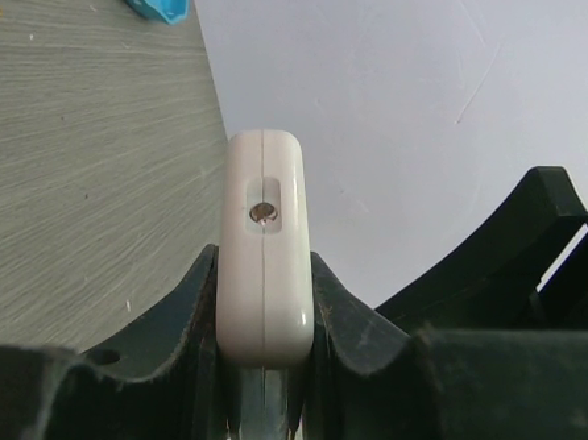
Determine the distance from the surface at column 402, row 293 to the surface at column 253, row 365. ~4.6 inches
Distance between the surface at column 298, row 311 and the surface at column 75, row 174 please ~11.6 inches
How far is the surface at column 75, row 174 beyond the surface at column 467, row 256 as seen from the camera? ~6.2 inches
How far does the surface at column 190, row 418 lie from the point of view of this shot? ~3.4 inches
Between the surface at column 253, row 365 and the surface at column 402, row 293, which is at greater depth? the surface at column 402, row 293
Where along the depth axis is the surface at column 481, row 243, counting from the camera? ~6.9 inches
